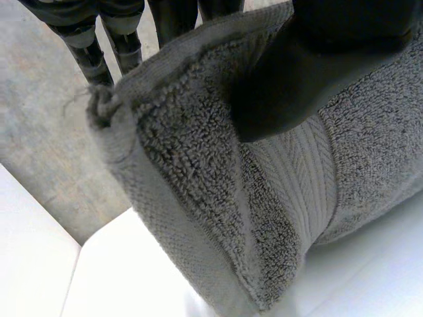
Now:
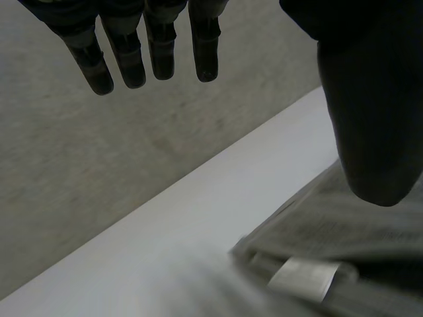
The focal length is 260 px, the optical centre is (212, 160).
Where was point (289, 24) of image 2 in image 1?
out of view
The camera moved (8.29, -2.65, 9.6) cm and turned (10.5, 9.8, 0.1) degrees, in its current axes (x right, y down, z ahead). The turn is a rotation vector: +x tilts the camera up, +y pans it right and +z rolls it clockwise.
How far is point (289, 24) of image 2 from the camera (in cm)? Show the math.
Match in image 1: out of view, so can't triangulate
Depth ≈ 86.2 cm
